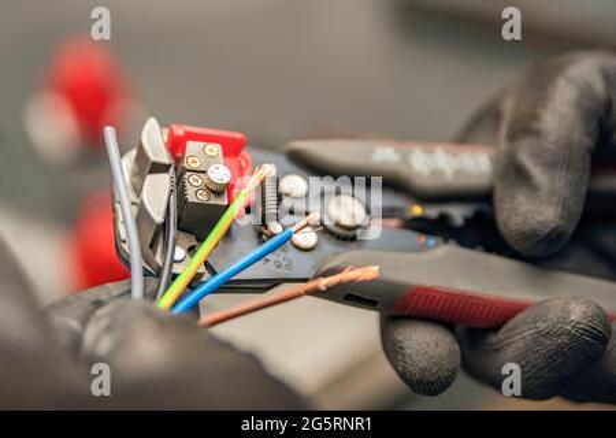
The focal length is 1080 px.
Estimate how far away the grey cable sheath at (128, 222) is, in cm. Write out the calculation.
Edges: (110, 125), (140, 298)
Real size ≈ 3.6 cm
Size in pixels = √((140 − 110)² + (298 − 125)²) = 176 px
Depth = focal length × real size ÷ size in pixels = 1080 × 3.6 ÷ 176 = 22.1 cm
